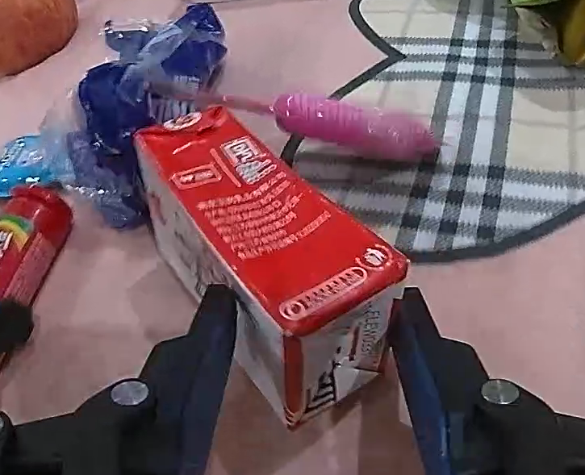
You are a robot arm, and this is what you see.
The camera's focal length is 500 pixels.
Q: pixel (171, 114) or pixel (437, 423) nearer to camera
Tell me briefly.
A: Pixel (437, 423) is nearer the lens.
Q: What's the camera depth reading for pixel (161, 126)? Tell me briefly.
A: About 142 millimeters from the camera.
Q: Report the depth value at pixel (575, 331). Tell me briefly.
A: Maybe 120 millimeters.
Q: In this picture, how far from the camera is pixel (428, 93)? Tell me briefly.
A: Approximately 189 millimeters.
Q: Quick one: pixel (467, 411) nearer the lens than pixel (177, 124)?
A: yes
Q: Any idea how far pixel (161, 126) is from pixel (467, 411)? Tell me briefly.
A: Looks like 113 millimeters.
